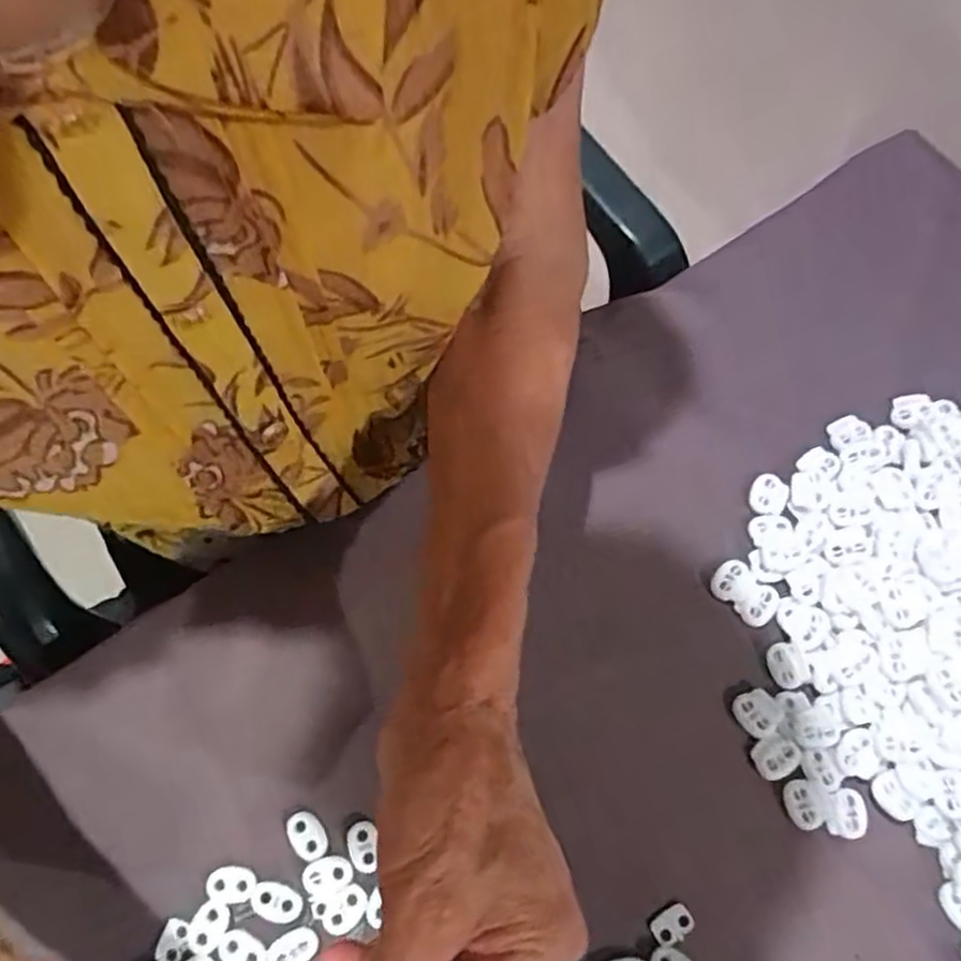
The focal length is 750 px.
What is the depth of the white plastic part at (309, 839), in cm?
34.7
